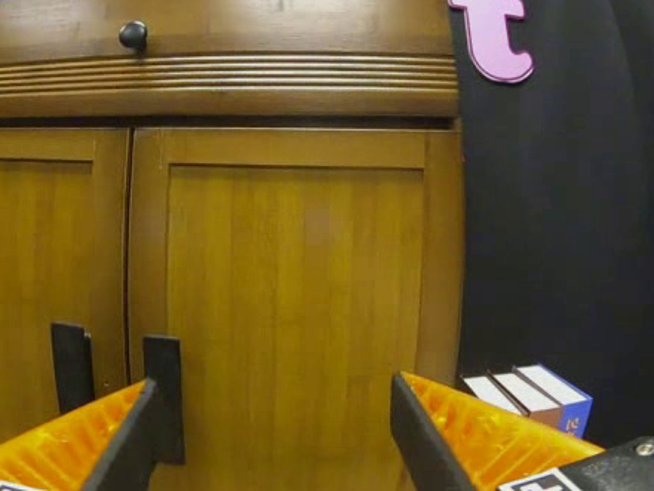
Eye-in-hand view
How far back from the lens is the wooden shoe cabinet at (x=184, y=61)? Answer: ~15.3 in
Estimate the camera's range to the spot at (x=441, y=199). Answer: ~15.9 in
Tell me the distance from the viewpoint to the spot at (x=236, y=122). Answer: ~15.8 in
